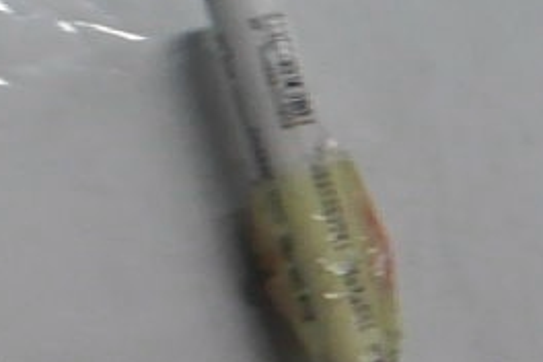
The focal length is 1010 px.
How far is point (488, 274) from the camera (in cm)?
24.1
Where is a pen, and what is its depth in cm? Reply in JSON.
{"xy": [317, 233], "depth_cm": 20.3}
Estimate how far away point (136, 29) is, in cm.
23.0
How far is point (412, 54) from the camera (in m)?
0.248
